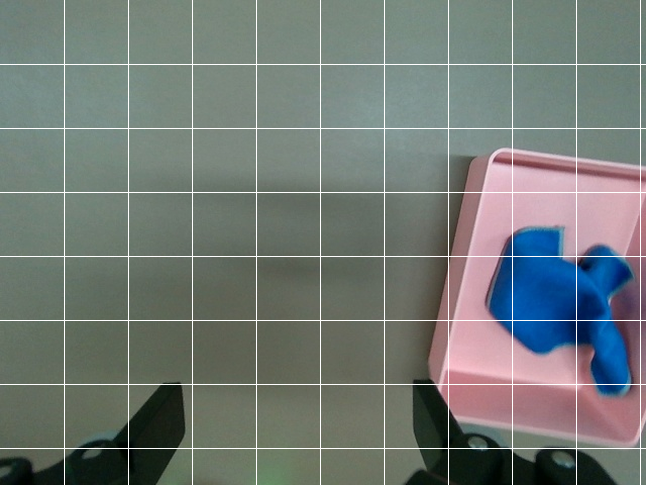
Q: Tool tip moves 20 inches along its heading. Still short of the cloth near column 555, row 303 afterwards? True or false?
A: false
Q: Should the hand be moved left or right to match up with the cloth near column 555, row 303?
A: right
